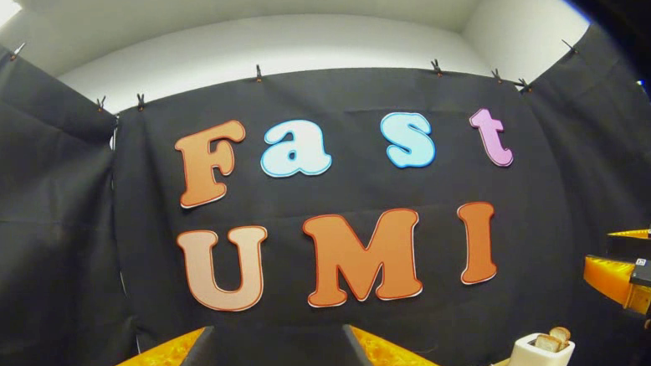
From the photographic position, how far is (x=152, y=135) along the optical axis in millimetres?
965

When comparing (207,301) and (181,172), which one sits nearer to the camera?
(207,301)

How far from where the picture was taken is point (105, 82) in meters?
1.37

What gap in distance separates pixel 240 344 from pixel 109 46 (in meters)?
2.80

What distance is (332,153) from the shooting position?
33.64 inches

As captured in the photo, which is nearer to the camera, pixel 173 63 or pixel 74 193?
pixel 74 193

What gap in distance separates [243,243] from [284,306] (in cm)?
25.7

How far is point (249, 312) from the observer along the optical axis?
708 millimetres

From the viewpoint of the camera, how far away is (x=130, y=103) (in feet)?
3.87

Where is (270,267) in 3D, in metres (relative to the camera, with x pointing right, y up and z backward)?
(-0.161, -0.287, -0.751)

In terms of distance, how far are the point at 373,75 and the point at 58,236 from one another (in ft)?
4.14

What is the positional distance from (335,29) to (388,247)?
157.3 cm

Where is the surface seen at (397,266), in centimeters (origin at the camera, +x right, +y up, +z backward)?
(22.1, -26.9, -73.3)

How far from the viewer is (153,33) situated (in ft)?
5.17

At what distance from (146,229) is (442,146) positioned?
112.5cm

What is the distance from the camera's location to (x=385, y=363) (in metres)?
0.10

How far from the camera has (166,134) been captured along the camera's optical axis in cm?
96.0

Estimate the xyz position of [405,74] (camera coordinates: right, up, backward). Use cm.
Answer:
(32.7, 49.0, -94.5)

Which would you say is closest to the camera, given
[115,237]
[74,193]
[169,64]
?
[74,193]

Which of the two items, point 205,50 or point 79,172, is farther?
point 205,50

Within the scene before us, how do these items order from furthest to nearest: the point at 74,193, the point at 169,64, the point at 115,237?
the point at 169,64 → the point at 115,237 → the point at 74,193

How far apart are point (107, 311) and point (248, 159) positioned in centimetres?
81.5

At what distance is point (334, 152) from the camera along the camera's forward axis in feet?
2.80
